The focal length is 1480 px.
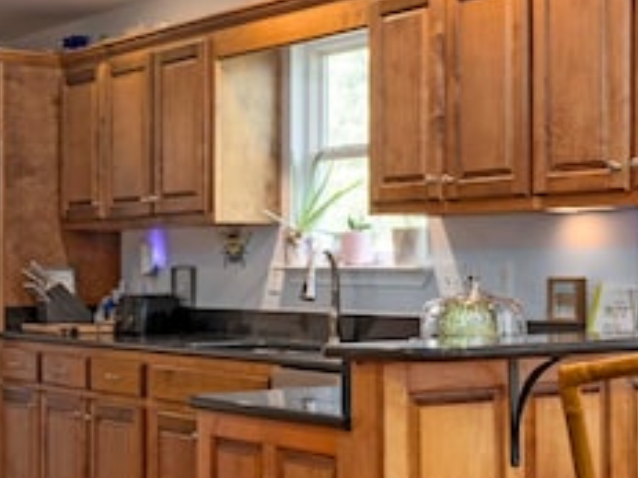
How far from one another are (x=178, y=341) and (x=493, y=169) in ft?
6.38

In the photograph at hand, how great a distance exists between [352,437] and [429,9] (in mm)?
2153

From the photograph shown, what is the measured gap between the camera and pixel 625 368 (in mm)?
2472

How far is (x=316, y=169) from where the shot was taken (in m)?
5.98

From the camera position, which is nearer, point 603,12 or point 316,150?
point 603,12

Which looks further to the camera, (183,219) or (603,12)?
(183,219)

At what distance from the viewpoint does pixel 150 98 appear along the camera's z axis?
20.6 feet

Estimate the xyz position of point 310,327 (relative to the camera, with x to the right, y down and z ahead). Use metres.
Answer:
(-0.03, 0.35, 5.92)

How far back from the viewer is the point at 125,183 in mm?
6455

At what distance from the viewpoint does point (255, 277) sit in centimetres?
631

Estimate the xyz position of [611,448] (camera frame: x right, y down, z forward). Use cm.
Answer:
(61, 43, 303)

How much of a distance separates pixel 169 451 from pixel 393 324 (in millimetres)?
938

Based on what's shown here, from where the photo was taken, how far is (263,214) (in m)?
6.03

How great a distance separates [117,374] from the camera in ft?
19.0

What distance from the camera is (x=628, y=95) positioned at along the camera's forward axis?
3906 millimetres

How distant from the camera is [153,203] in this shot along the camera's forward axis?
6.26m

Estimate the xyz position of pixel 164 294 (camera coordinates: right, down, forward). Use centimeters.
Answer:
(-70, 25, 684)

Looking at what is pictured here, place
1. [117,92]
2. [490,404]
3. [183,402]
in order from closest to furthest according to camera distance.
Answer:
1. [490,404]
2. [183,402]
3. [117,92]

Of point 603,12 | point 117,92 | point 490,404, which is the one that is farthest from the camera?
point 117,92

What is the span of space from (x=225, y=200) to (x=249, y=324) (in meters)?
0.64

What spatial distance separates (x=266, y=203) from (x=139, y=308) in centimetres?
86

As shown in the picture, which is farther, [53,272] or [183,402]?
[53,272]

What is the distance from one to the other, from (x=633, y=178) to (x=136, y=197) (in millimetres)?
2959
